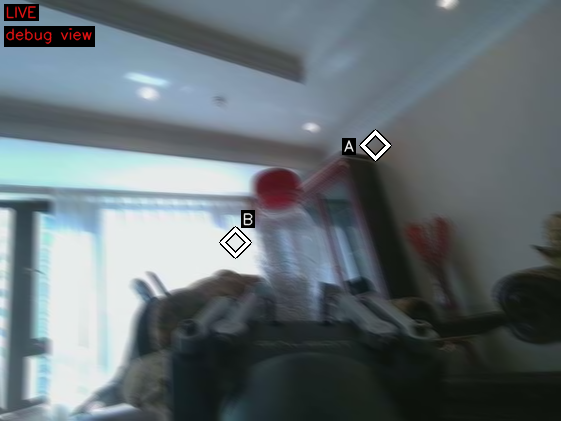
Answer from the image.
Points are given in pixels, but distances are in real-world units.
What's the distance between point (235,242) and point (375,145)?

1.86 meters

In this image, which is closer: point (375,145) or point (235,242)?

point (375,145)

